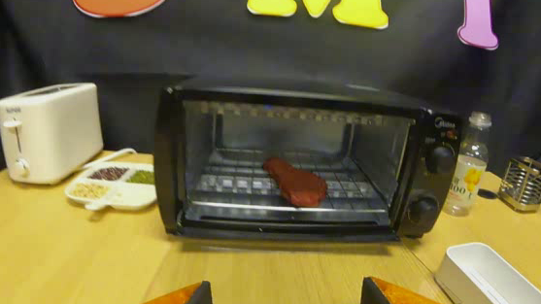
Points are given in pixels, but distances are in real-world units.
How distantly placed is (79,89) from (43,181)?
193mm

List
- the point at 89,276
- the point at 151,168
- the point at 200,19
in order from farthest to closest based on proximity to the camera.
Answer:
the point at 200,19, the point at 151,168, the point at 89,276

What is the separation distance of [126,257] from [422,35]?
79.2cm

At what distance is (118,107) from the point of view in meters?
0.644

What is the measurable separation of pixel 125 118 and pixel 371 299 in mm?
674

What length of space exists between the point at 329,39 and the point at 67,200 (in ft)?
2.093

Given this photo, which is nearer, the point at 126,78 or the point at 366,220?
the point at 366,220

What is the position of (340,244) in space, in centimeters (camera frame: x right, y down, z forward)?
(8.5, 12.9, 36.0)

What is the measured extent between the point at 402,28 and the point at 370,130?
416 mm

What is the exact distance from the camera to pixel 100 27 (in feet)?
1.916

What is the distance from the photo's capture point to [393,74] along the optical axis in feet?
2.233

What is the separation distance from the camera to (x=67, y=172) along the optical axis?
0.452m

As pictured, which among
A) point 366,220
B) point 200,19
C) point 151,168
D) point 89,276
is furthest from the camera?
point 200,19

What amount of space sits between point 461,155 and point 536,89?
65.0 cm

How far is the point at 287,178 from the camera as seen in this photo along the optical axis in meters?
0.400

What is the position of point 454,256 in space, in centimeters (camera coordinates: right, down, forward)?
(19.9, 13.1, 27.9)

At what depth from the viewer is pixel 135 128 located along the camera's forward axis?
66.5 cm

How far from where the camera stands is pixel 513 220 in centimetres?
40.7

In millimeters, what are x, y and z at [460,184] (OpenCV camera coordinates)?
(294, 56, 414)

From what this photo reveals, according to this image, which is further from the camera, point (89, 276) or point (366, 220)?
point (366, 220)

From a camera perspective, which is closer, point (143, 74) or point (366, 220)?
point (366, 220)

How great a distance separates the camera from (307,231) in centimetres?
34.7

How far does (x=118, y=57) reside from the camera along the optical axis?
612 mm
